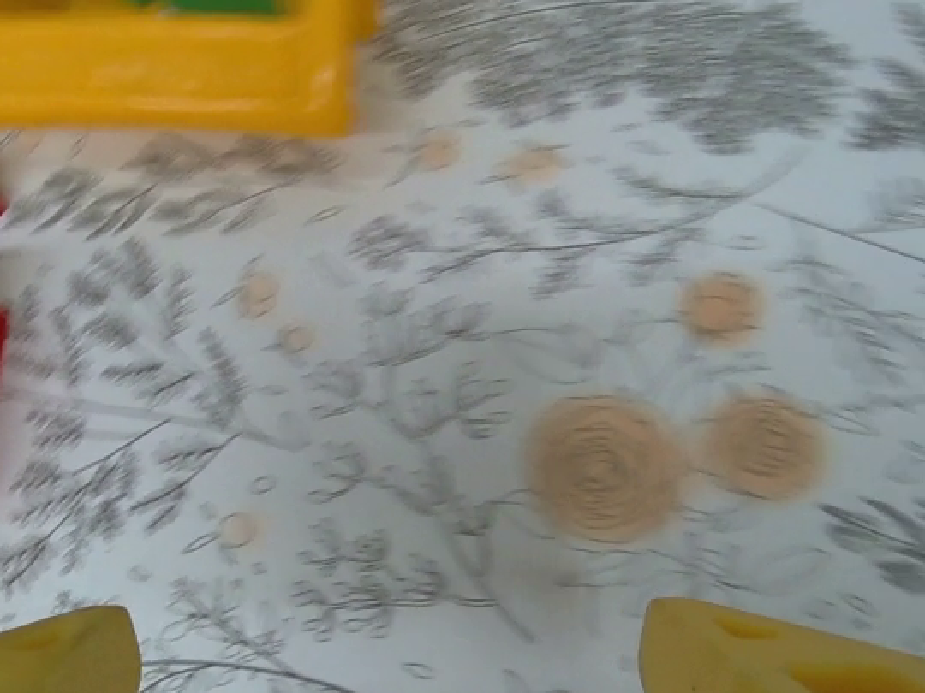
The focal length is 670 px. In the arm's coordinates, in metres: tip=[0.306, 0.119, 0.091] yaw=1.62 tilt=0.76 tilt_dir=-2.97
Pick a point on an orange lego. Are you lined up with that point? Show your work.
Orange lego: pixel (17, 47)
Going straight down, the gripper lands at: (424, 616)
Offset right in the image ≈ -0.100 m
Offset up in the image ≈ 0.144 m
Image right, in the arm's axes = (cos(yaw), sin(yaw)) = (cos(1.62), sin(1.62)) = (-0.049, 0.999)
Image up, in the arm's axes = (-sin(yaw), cos(yaw)) = (-0.999, -0.049)
Move = offset right × image right + offset up × image up = -0.100 × (-0.049, 0.999) + 0.144 × (-0.999, -0.049) = (-0.139, -0.107) m
Target = tip + move = (0.306, 0.119) + (-0.139, -0.107) = (0.167, 0.012) m
Distance to move = √((-0.139)² + (-0.107)²) = 0.175 m
Lined up (within 0.02 m)? 0.175 ≥ 0.02, so no
